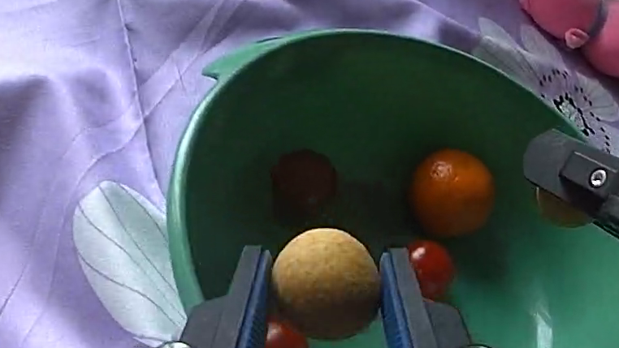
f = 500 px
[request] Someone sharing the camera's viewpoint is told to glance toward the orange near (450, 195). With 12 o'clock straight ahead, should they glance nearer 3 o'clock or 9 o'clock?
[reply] 3 o'clock
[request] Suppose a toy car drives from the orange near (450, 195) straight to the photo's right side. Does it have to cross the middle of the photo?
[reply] no
